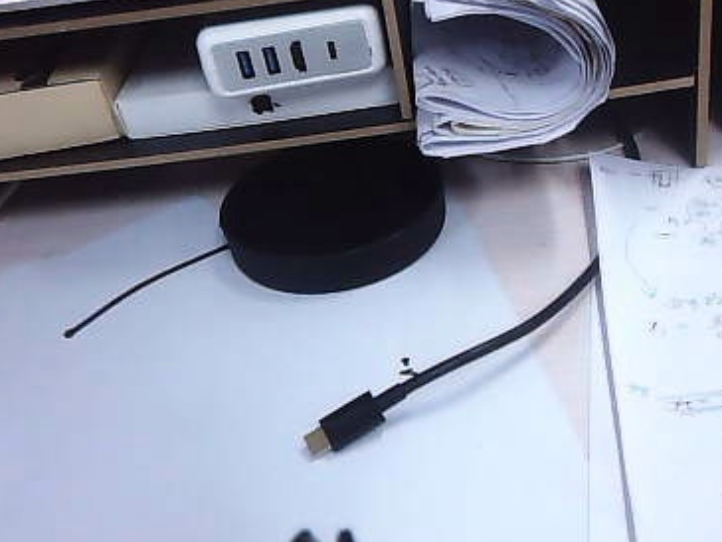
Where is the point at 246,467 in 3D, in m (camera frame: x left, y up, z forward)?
(0.037, -0.063, 0.302)

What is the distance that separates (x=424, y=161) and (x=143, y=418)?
0.534 feet

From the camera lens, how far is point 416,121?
0.39 meters

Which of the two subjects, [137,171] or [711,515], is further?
[137,171]

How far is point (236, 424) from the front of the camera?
319 mm

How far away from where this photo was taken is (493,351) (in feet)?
1.06

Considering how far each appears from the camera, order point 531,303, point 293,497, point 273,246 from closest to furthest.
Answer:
point 293,497 < point 531,303 < point 273,246

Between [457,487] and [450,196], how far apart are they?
0.544ft

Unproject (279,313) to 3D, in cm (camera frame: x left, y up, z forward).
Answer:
(3.2, -1.7, 36.4)

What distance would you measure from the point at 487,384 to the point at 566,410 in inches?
1.15

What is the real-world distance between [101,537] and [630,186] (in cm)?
24.9

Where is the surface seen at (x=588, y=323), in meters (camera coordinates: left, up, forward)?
(-0.083, -0.019, 0.326)

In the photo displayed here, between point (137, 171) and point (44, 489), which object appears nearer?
point (44, 489)

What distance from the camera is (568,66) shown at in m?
0.35

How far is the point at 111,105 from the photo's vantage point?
0.41 meters

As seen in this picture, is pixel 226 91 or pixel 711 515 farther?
pixel 226 91

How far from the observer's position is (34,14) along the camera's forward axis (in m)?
0.37

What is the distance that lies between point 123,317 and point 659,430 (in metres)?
0.22

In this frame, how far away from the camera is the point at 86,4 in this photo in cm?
36.8

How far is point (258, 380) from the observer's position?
13.18 inches

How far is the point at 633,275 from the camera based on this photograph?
34.0cm

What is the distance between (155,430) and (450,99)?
165mm

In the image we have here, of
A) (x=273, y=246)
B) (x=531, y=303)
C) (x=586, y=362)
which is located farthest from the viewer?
(x=273, y=246)
